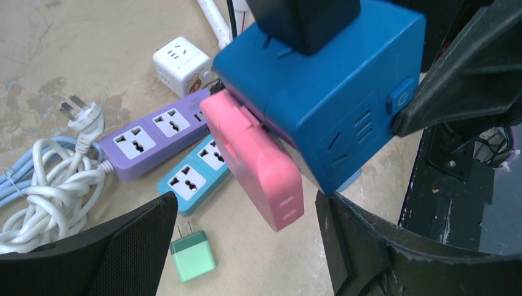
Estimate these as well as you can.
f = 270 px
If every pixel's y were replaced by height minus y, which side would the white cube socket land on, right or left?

Left

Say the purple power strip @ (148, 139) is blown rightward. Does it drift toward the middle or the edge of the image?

The middle

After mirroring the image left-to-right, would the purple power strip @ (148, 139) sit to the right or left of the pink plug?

Right

